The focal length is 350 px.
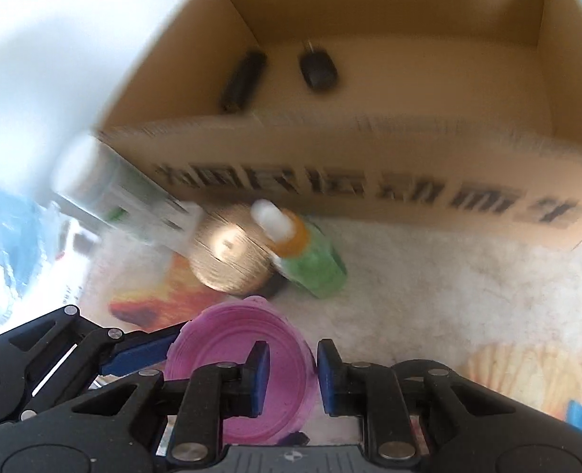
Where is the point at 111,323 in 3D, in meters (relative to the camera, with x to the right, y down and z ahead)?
(-0.177, 0.082, 0.306)

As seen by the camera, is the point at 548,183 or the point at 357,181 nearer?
the point at 548,183

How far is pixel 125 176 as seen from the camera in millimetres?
231

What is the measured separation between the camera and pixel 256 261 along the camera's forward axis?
0.221 m

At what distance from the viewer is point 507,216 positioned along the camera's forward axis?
0.576 feet

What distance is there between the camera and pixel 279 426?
0.432 ft

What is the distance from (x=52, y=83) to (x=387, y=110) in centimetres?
74.5

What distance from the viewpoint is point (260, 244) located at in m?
0.224

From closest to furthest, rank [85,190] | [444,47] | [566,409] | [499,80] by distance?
1. [566,409]
2. [85,190]
3. [499,80]
4. [444,47]

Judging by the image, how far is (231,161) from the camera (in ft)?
0.698

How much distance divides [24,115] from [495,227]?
88.6cm

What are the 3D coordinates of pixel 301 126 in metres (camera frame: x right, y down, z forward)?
(0.005, -0.051, 0.158)

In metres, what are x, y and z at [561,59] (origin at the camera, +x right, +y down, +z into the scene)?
(0.229, -0.159, 0.206)

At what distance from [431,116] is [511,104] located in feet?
0.249

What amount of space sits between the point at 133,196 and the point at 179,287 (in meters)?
0.093

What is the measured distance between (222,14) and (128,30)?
0.566m

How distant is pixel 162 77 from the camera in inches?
10.66

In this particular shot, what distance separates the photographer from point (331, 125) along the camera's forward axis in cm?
15.1

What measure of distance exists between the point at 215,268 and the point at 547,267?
22.8 centimetres

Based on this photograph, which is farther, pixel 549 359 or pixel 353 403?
pixel 549 359

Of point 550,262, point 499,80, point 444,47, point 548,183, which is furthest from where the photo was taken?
point 444,47

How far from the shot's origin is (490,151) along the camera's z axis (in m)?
0.129

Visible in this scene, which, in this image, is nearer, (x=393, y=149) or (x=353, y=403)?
(x=353, y=403)
